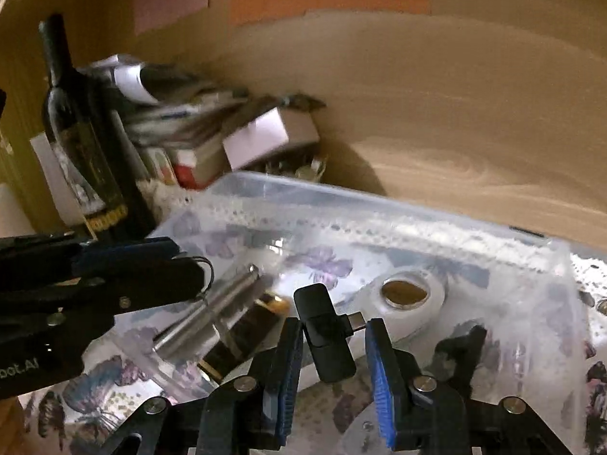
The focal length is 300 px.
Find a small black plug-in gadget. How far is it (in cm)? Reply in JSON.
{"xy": [327, 337], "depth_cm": 11.7}
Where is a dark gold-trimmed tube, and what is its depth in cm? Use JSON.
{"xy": [243, 337], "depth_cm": 18.6}
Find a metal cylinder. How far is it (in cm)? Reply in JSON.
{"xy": [214, 308], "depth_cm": 21.7}
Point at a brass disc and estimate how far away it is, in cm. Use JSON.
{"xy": [404, 294], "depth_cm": 17.5}
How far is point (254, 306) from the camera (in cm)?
20.2
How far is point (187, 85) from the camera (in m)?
0.271
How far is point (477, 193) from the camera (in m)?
0.286
